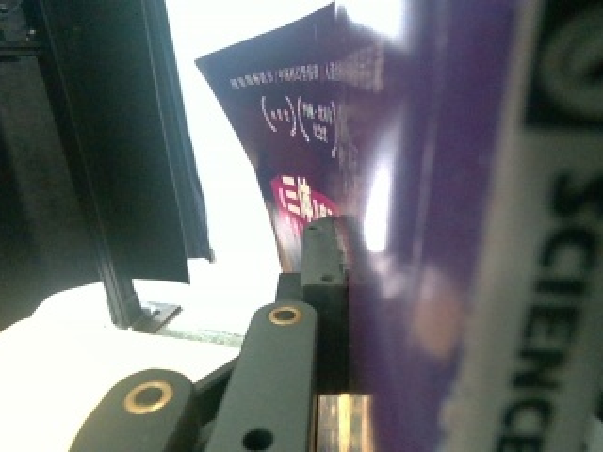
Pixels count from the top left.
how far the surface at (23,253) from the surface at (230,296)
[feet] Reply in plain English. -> About 2.5 ft apart.
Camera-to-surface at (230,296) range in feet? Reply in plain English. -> The depth is 5.8 ft.
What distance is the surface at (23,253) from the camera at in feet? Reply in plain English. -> Around 4.5 ft.
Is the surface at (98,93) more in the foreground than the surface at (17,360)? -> no
